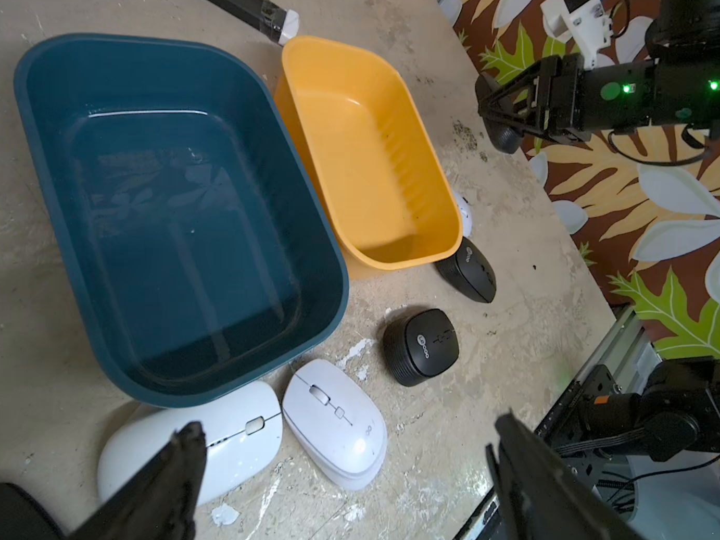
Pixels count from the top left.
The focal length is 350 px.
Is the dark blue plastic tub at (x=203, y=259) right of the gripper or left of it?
left
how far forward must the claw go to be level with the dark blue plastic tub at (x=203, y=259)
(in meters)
approx. 0.183 meters
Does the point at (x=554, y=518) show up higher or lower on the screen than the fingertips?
lower
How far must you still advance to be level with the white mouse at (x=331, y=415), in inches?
approx. 4.7 inches
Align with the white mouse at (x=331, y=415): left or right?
left
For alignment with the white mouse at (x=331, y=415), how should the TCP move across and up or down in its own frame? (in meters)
left by 0.020 meters, down by 0.141 meters
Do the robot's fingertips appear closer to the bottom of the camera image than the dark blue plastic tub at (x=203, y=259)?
yes
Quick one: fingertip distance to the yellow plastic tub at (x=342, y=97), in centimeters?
approx. 40.2 centimeters
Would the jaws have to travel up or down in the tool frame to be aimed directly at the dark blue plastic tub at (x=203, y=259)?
down
